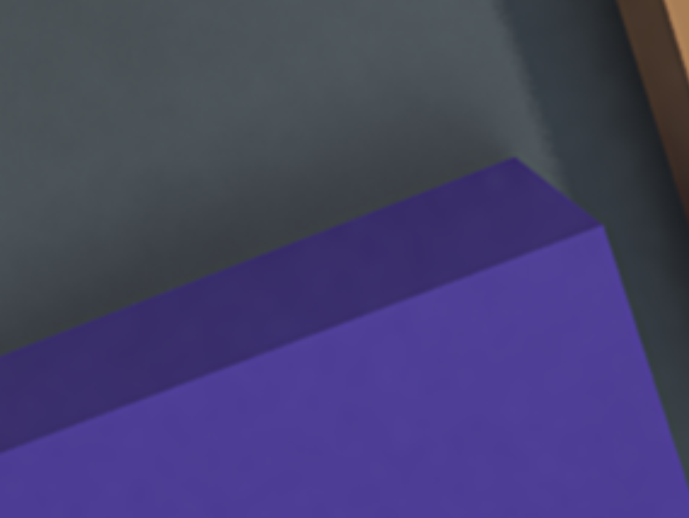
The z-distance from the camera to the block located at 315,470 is 7.3 inches.
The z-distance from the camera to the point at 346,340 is 7.1 inches.
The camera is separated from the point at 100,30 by 7.7 inches.
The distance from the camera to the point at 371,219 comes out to 8.3 inches.
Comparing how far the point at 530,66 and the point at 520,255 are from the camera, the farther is the point at 530,66.
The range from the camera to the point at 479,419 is 7.3 inches.
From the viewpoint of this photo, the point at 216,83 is 7.9 inches away.
